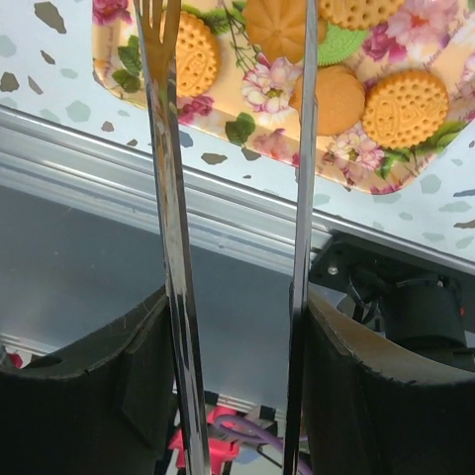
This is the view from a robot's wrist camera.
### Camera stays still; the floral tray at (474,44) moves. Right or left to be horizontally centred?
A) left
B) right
A) left

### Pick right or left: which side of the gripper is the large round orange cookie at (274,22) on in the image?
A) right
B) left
A) right

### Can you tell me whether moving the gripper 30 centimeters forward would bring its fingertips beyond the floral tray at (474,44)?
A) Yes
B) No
A) Yes

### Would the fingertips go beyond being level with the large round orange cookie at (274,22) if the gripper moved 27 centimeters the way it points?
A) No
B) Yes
B) Yes

